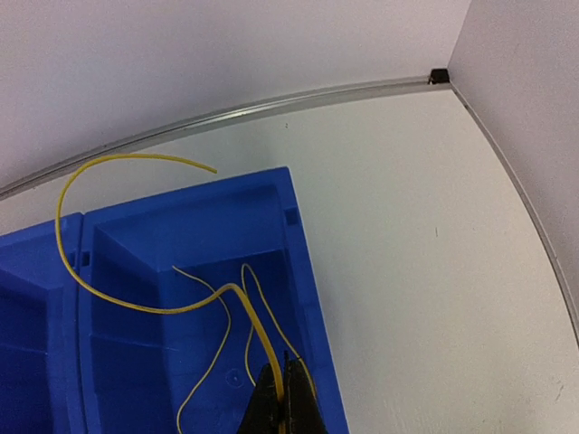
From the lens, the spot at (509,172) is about 32.3 centimeters away.
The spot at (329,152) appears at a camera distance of 34.1 centimeters.
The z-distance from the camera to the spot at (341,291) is 27.2 centimeters.
